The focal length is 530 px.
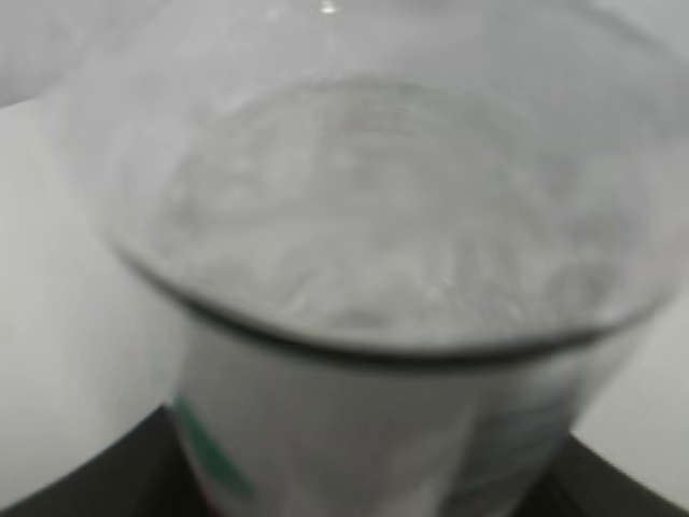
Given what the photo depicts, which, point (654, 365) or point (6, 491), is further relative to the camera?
point (654, 365)

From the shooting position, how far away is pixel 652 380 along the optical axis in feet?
0.535

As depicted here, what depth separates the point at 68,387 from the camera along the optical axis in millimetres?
162

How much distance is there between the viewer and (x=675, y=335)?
175 mm

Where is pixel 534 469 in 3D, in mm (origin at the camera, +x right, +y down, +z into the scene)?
(28, 33, 78)

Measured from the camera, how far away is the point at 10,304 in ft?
0.607

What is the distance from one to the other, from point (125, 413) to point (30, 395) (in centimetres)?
3.0

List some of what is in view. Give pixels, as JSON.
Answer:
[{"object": "bottle", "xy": [366, 238]}]

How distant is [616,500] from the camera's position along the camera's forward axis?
0.069m

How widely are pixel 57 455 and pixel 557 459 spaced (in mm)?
132

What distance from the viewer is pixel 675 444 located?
14.8cm

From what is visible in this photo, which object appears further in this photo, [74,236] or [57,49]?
[57,49]

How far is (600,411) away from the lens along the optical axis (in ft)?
0.513

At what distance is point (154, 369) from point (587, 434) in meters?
0.130

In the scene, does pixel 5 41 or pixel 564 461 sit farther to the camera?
pixel 5 41

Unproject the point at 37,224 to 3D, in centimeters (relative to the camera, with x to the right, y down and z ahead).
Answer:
(-12.3, -0.6, 21.4)

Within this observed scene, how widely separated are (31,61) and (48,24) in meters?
0.023

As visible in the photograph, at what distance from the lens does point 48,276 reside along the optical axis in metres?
0.194
